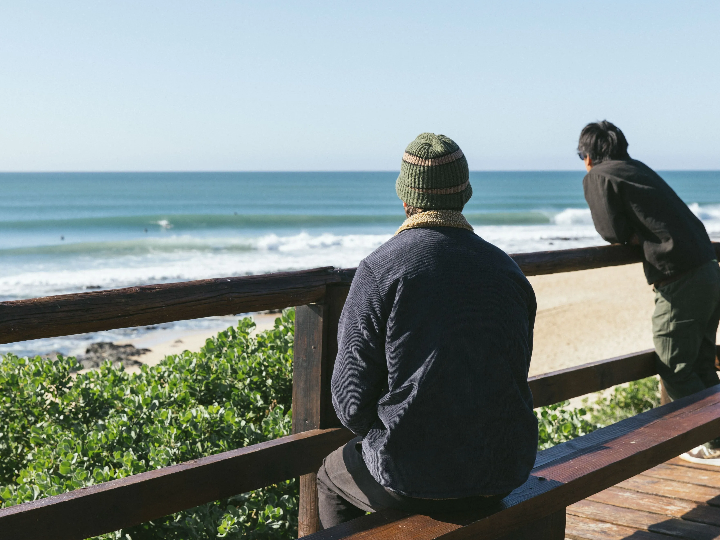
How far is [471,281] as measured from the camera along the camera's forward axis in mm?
1725

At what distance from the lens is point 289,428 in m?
3.47

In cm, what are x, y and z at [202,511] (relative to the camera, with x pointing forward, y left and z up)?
(296, 63, -96)

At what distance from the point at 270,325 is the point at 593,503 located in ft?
40.9

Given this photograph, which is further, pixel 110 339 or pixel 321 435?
pixel 110 339

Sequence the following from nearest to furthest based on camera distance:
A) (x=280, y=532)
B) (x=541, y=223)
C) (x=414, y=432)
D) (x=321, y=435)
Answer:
1. (x=414, y=432)
2. (x=321, y=435)
3. (x=280, y=532)
4. (x=541, y=223)

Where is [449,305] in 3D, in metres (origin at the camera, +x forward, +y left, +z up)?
(1.70, -0.20, -0.08)

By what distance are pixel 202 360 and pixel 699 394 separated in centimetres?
240

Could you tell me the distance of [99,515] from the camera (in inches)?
79.7

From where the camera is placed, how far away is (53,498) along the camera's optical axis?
197cm

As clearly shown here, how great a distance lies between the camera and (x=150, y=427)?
3203 millimetres

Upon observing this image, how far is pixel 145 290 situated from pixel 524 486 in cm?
120

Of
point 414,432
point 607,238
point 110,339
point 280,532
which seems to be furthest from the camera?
point 110,339

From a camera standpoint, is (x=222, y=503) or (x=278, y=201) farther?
(x=278, y=201)

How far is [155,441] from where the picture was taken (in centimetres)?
324

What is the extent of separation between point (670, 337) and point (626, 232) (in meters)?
0.58

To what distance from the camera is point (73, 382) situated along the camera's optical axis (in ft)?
13.2

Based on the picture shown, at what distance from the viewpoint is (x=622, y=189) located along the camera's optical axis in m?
3.76

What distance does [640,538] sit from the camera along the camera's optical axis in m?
3.06

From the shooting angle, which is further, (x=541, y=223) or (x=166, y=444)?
(x=541, y=223)

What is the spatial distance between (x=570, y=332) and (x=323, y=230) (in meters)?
25.8

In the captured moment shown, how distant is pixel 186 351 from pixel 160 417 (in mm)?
775

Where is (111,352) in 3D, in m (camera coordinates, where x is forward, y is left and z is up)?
(12.84, 4.32, -1.44)
